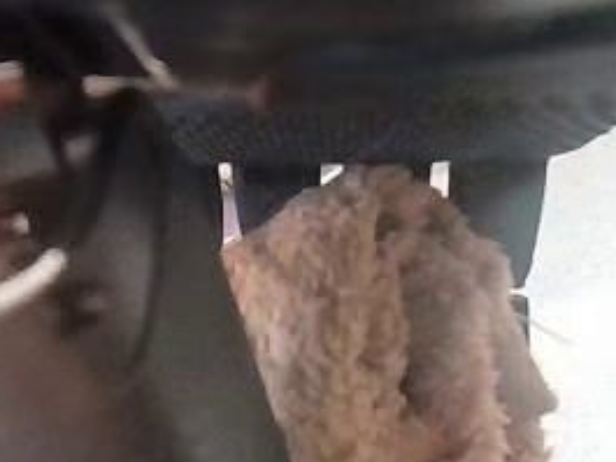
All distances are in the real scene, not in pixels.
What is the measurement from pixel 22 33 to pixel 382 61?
28mm

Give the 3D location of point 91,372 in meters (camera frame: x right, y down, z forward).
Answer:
(-0.018, 0.012, 0.057)

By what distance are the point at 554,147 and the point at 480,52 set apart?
0.03 metres

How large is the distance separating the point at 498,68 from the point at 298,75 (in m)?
0.02

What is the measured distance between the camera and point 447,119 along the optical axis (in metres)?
0.07

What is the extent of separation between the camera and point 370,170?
0.09 metres

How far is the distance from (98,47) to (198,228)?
0.059ft

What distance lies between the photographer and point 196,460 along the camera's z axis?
0.07 m

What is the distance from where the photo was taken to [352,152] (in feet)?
0.27

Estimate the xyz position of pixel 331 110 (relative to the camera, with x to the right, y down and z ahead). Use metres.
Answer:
(0.002, -0.011, 0.068)

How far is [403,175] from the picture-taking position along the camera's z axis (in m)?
0.09

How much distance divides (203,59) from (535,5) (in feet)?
0.09

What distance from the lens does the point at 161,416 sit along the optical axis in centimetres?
6.1

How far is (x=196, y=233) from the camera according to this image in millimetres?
68

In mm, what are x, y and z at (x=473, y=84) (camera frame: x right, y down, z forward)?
(14, -12, 64)

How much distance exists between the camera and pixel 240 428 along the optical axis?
0.07m

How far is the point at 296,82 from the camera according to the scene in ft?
0.20
